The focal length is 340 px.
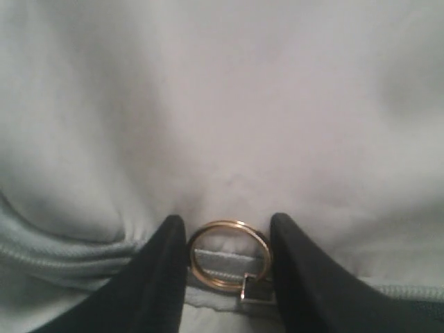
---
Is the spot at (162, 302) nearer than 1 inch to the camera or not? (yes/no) No
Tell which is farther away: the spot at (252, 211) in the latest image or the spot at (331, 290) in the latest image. The spot at (252, 211) in the latest image
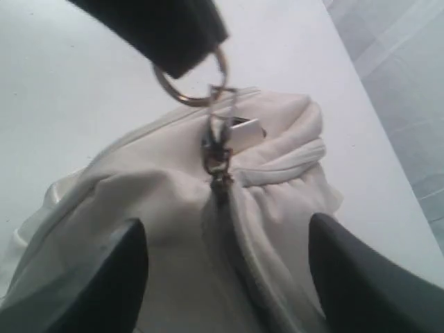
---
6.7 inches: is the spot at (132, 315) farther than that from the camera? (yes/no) No
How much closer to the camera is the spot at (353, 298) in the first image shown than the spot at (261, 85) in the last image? 20.8 inches
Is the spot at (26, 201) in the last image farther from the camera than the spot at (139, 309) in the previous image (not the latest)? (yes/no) Yes
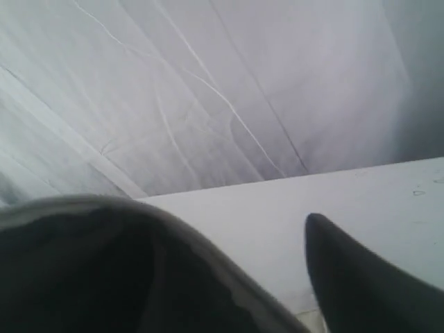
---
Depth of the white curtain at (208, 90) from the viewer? 19.6 inches
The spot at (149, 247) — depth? 4.6 inches
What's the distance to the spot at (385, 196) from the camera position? 14.7 inches
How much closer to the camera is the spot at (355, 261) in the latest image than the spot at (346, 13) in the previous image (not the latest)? 33.3 inches
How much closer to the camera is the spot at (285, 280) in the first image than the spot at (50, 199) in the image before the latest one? 9.9 inches
